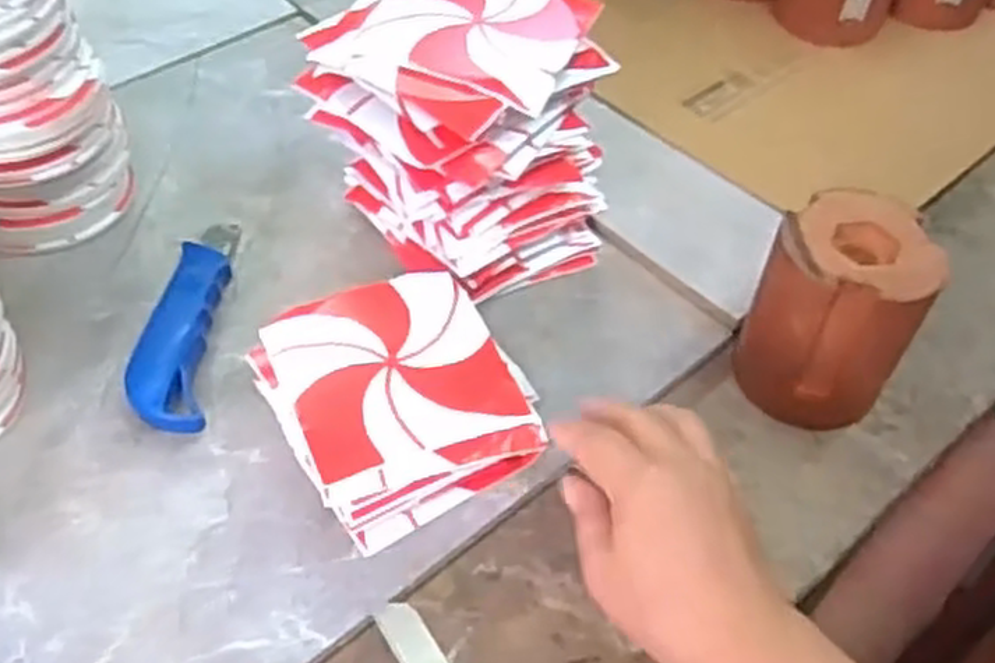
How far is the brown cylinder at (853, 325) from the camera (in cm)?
51.7
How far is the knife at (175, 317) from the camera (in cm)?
53.0
